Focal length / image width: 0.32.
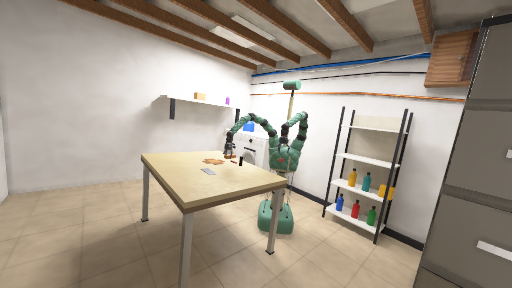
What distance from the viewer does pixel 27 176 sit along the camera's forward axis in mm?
2381

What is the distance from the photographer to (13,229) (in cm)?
174.9

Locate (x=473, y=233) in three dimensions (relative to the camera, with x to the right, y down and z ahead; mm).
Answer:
(1155, 475, 957)

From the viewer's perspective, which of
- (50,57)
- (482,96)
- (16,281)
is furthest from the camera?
(50,57)

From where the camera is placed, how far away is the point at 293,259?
180.7cm

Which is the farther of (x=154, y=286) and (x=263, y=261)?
(x=263, y=261)

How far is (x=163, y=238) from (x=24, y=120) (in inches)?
93.71

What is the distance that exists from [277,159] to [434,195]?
6.294 ft

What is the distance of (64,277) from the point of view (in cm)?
135.1

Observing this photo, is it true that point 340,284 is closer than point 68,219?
Yes

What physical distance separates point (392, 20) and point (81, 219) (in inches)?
163.37

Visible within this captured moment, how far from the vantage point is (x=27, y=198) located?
227.3cm

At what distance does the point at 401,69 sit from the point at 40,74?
4653mm

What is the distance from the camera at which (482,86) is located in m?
0.93

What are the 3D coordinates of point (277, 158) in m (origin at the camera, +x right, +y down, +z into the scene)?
(0.254, 0.171, 2.130)

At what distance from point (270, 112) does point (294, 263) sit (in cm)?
298.1

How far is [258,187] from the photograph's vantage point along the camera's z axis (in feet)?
4.89

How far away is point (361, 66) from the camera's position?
2710mm

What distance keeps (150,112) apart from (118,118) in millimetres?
473

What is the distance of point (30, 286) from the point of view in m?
1.26

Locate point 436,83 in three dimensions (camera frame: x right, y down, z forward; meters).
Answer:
(1.986, -0.666, 1.982)

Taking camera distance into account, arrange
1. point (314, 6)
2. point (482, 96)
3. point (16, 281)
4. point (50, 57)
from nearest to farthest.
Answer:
point (482, 96)
point (16, 281)
point (314, 6)
point (50, 57)

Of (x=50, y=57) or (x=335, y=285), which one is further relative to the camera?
(x=50, y=57)
